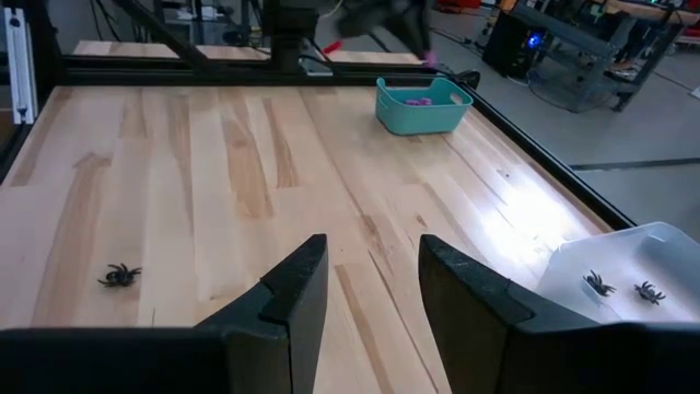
* **the black spider @ (x=645, y=290) L/R of the gripper:** Right
* **the black spider @ (x=645, y=290) vert. offset from the gripper axis, wrist cam:** Down: 185 mm
* **end effector approach offset of the black spider @ (x=645, y=290):** 238 mm
